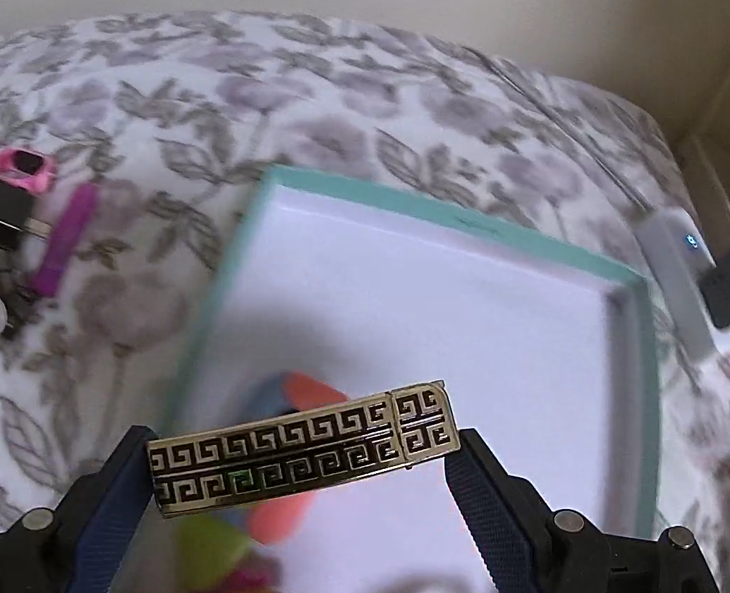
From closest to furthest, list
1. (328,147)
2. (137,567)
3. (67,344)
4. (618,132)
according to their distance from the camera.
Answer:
(137,567) → (67,344) → (328,147) → (618,132)

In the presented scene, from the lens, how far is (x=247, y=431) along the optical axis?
9.9 cm

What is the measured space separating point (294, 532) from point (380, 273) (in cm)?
13.4

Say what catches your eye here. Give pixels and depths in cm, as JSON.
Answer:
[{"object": "teal-rimmed tray", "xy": [637, 381], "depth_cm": 20.9}]

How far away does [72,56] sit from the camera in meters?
0.316

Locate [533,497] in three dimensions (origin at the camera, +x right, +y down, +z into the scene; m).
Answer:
(0.038, 0.042, 0.082)

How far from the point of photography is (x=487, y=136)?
0.305 m

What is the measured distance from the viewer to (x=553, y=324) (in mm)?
230

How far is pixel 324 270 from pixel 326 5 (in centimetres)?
31.7

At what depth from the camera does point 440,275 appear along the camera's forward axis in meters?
0.233

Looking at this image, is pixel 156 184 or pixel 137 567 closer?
pixel 137 567

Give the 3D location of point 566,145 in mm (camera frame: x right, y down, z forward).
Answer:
(170, -124, 318)

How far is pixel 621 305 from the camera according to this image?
0.796 feet

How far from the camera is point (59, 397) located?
0.172 metres

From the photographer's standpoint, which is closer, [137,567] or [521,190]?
[137,567]

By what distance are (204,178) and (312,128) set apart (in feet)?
0.269

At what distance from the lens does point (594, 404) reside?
0.211 m

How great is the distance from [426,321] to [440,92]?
0.210 m
